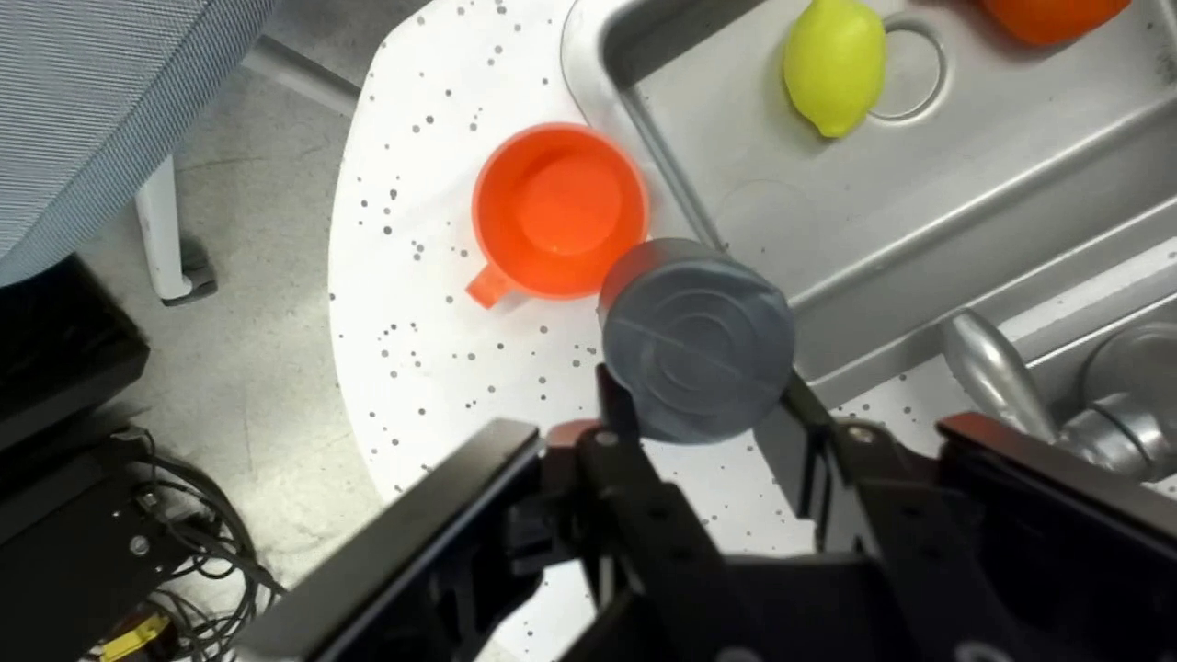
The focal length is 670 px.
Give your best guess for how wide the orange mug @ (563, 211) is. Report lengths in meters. 0.062 m
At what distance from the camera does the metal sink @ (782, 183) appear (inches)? 12.4 in
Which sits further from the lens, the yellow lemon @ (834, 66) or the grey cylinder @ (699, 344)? The yellow lemon
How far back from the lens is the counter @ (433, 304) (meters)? 0.273 m
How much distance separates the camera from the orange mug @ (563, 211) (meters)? 0.252 m
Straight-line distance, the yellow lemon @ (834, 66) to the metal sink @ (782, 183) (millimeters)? 59 mm
